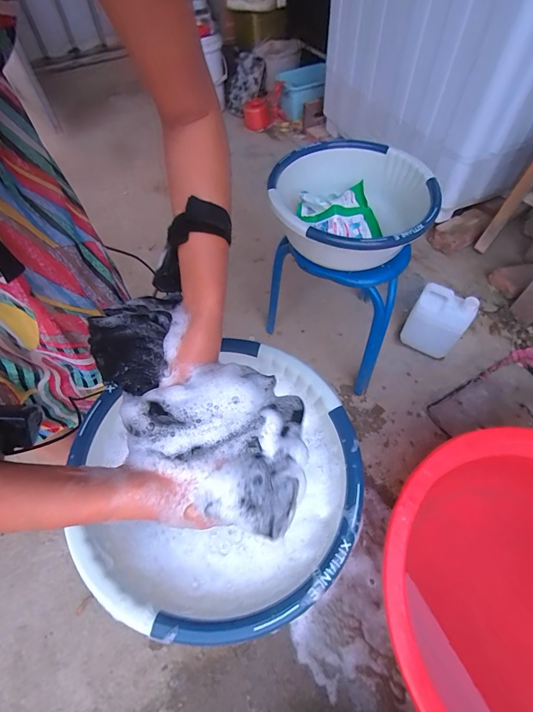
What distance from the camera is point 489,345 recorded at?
1147 mm

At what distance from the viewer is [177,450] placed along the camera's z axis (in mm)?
296

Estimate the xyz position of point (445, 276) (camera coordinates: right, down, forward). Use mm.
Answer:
(665, -295, 1308)

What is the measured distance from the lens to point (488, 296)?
1.223 m

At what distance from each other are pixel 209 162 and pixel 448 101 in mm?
1196

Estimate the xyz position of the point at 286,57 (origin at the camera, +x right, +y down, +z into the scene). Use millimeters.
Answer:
(116, -1686, 1989)

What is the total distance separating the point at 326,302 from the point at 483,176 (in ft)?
2.381

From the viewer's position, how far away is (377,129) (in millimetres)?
1416

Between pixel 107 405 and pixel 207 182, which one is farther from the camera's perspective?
pixel 107 405

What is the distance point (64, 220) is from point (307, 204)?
50.3cm

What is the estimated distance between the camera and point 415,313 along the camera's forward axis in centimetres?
105.0

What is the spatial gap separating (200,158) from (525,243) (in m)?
1.457

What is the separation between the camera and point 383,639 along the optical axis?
2.544 ft

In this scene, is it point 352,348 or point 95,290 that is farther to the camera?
point 352,348

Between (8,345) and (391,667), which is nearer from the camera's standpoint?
(8,345)

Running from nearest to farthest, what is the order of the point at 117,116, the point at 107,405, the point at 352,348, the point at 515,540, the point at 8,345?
the point at 107,405
the point at 8,345
the point at 515,540
the point at 352,348
the point at 117,116

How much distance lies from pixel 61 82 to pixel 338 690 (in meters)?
2.520

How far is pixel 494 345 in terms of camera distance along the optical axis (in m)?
1.148

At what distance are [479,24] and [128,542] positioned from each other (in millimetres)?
1488

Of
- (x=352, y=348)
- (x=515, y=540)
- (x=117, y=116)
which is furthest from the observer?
(x=117, y=116)

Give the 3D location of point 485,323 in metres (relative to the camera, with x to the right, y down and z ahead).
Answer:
(0.735, -0.109, 1.184)

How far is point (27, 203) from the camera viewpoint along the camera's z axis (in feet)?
1.561

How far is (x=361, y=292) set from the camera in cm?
127.2
